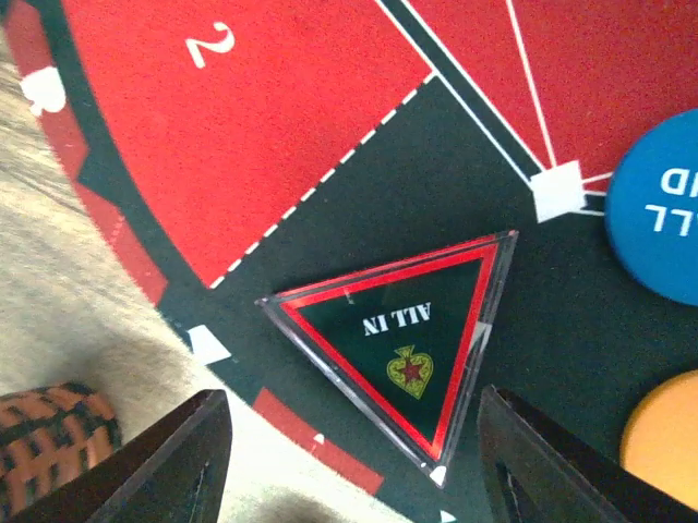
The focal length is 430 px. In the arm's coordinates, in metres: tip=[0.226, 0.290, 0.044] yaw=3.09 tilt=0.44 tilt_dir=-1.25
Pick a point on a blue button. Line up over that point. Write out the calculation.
Blue button: at (652, 191)
Where the gripper would land: (369, 379)
Offset right in the image ≈ 0.069 m
Offset up in the image ≈ 0.052 m
Image right, in the arm's axes = (cos(yaw), sin(yaw)) = (cos(3.09), sin(3.09)) = (-0.999, 0.052)
Image up, in the arm's axes = (-sin(yaw), cos(yaw)) = (-0.052, -0.999)
Move = offset right · image right + offset up · image up = 0.069 · (-0.999, 0.052) + 0.052 · (-0.052, -0.999) = (-0.072, -0.048) m
Goal = tip + move = (0.226, 0.290) + (-0.072, -0.048) = (0.154, 0.242) m
Length of the move = √((-0.072)² + (-0.048)²) = 0.087 m
Lined up to begin with (within 0.02 m)? 0.087 ≥ 0.02, so no
